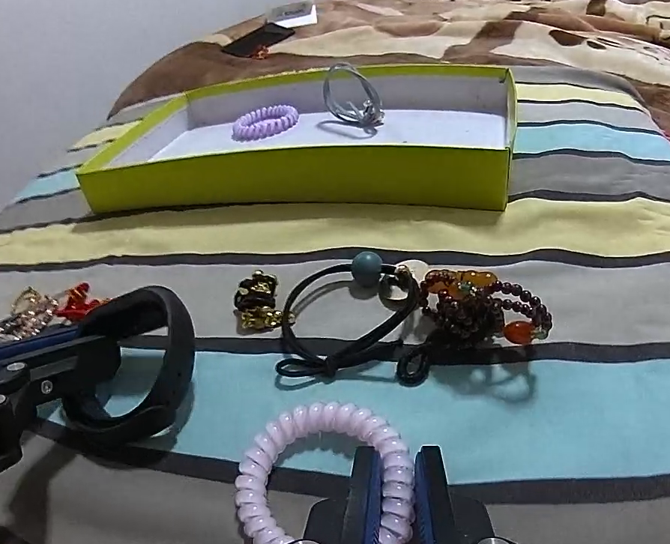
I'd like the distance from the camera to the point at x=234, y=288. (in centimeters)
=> 19.9
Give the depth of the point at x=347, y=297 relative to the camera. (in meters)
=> 0.180
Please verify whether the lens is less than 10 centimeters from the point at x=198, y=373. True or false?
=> False
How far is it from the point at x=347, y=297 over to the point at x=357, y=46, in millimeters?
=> 750
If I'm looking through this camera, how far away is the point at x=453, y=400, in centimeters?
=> 13.5
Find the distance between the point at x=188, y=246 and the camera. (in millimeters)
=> 233
